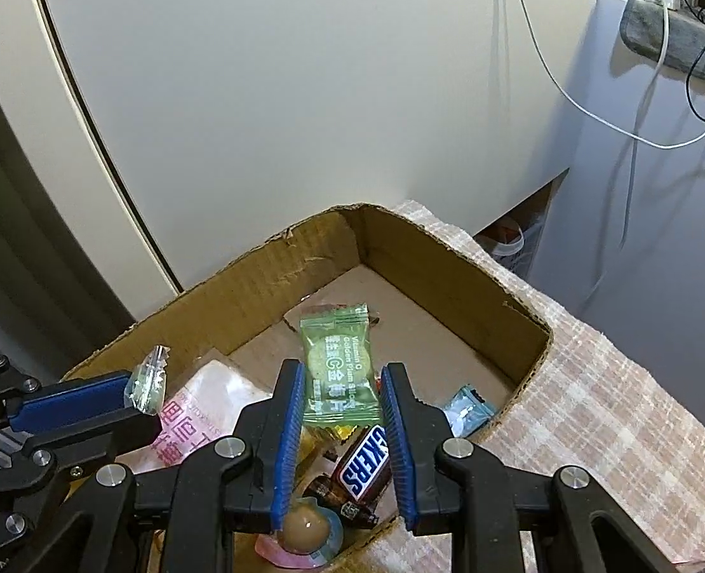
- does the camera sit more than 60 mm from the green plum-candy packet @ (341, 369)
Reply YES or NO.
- YES
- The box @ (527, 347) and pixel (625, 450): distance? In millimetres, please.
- 104 mm
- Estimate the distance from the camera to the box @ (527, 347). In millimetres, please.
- 201 mm
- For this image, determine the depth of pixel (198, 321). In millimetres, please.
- 237 mm
